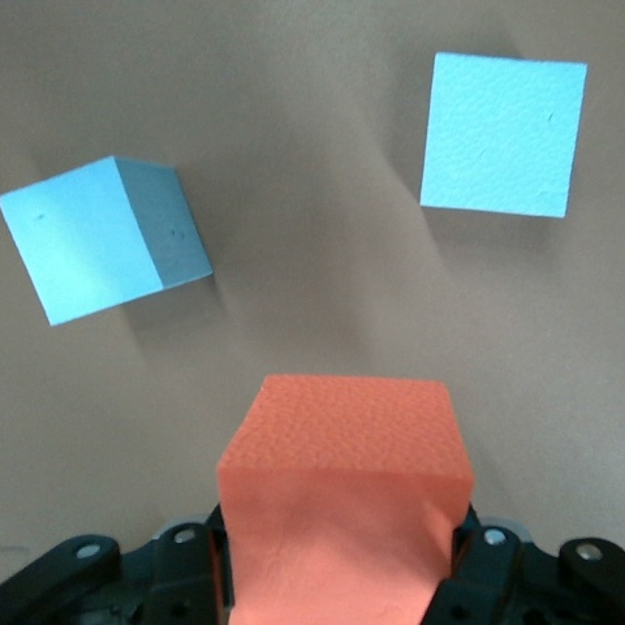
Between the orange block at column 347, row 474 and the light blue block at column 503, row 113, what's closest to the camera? the orange block
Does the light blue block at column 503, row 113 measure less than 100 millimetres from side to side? yes
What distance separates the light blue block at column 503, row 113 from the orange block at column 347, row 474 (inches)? 6.1 inches
